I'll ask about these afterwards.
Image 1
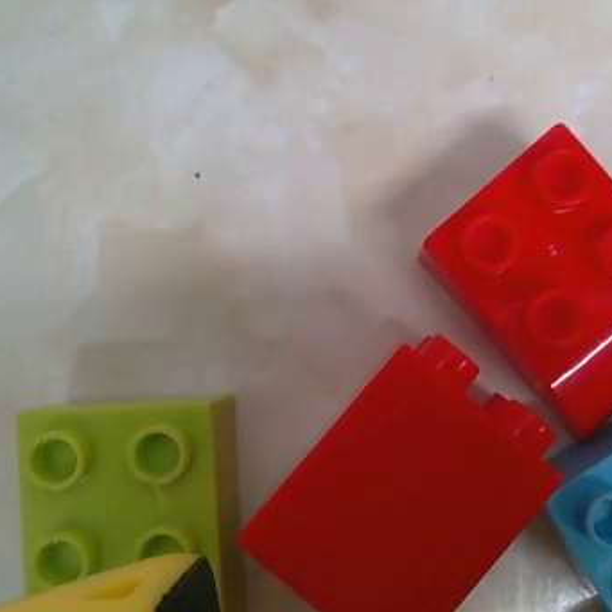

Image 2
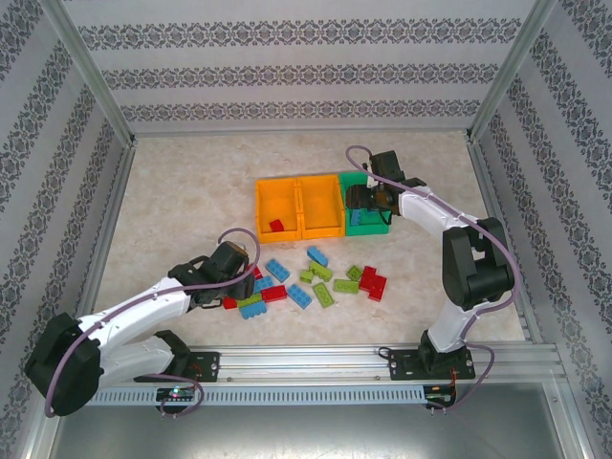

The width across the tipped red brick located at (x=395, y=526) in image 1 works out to 4cm.
